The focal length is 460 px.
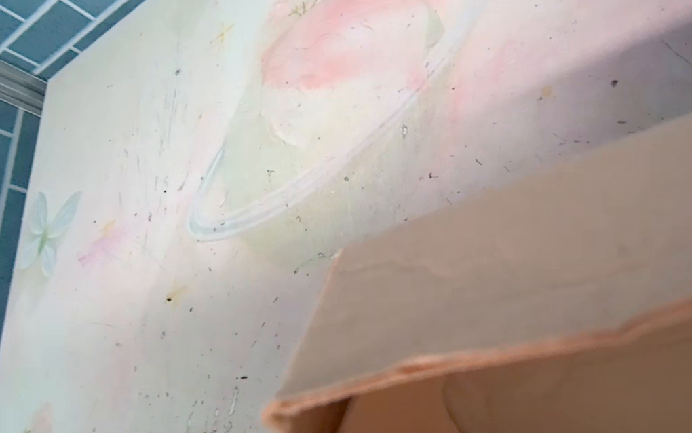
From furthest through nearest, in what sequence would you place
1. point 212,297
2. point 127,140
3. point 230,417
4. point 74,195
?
point 74,195 → point 127,140 → point 212,297 → point 230,417

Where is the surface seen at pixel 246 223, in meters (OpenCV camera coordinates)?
(-0.069, 0.007, 0.347)

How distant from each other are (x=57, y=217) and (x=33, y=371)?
0.489ft

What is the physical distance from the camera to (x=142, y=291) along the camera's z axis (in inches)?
15.93

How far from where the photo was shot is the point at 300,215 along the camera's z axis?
0.32 m

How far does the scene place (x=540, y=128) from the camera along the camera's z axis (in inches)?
8.88

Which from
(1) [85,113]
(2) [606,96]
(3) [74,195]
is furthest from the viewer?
(1) [85,113]

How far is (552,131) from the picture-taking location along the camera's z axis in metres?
0.22

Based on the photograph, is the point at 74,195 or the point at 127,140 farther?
the point at 74,195

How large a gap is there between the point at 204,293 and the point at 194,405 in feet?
0.24

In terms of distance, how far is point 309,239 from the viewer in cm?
30.4

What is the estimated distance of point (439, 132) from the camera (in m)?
0.26

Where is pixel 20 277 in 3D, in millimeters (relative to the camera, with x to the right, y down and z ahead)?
(-348, 64, 557)

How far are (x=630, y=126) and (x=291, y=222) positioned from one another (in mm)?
211

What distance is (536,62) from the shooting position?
0.781 feet

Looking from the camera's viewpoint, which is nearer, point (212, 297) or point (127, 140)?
point (212, 297)

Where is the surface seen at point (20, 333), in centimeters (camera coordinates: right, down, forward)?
(-32.4, 11.3, 51.5)

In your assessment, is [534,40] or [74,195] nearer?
[534,40]

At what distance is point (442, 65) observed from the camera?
0.28 metres

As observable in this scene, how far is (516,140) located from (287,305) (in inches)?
6.65

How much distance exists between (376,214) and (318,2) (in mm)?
184

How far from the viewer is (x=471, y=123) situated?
9.94 inches

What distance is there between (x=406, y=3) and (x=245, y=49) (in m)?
0.16
